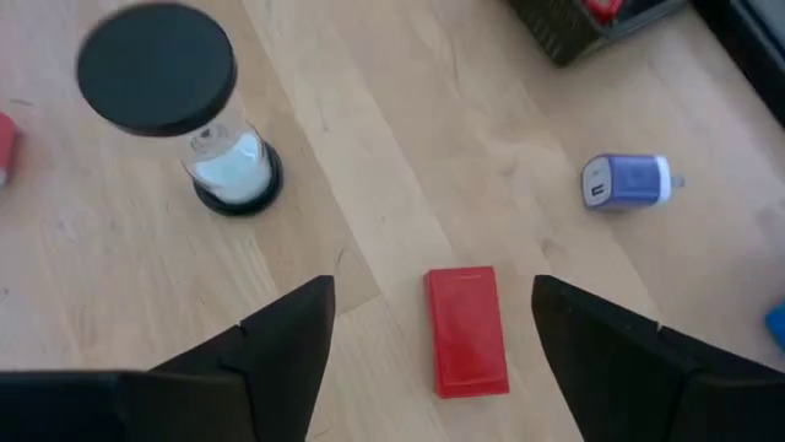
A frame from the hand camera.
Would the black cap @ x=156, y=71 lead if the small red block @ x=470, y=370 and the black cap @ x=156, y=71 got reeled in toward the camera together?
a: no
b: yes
b
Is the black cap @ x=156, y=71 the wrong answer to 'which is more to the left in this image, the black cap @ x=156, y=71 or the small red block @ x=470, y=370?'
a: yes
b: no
b
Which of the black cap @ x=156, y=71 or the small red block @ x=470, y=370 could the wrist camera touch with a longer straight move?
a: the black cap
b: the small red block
b
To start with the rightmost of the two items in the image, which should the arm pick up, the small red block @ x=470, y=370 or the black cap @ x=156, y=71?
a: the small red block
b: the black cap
a
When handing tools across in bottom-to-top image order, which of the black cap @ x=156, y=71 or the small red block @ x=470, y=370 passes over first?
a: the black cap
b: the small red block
b
